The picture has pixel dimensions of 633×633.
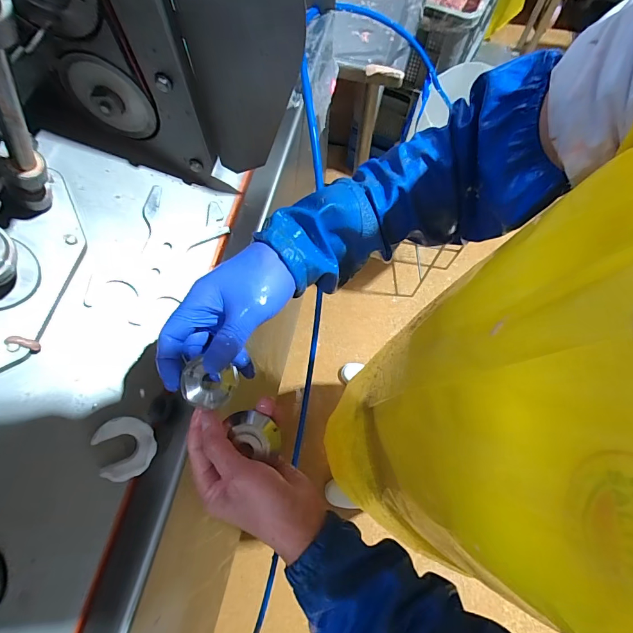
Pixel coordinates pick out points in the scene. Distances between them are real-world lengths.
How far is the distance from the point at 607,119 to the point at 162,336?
357mm

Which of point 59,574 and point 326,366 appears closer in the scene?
point 59,574

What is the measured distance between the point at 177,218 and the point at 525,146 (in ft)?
1.387

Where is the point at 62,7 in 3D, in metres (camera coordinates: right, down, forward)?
(-0.245, -0.299, 0.358)

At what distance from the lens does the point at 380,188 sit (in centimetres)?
35.6

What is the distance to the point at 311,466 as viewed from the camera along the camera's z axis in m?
1.311

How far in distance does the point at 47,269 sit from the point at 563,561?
0.517 meters

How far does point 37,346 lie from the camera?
0.398 meters

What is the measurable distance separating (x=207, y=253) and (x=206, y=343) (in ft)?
0.731

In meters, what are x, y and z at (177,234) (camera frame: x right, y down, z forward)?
(-0.193, -0.114, 0.514)

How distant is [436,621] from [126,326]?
0.427 m

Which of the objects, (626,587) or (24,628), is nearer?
(626,587)

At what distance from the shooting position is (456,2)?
132.8cm

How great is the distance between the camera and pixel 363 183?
1.162 feet

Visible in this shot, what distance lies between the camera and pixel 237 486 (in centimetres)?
30.1

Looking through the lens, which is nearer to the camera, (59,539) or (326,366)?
(59,539)

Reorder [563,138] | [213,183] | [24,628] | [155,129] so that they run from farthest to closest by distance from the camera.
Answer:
[213,183] → [155,129] → [24,628] → [563,138]

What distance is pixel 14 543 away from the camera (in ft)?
1.205

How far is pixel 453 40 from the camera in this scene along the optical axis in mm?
1098

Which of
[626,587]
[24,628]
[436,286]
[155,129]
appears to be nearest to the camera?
[626,587]

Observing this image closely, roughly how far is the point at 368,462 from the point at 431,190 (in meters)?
0.341

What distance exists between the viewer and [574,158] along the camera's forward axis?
0.863 feet

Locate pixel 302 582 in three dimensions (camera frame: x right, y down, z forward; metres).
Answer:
(-0.011, 0.208, 0.289)
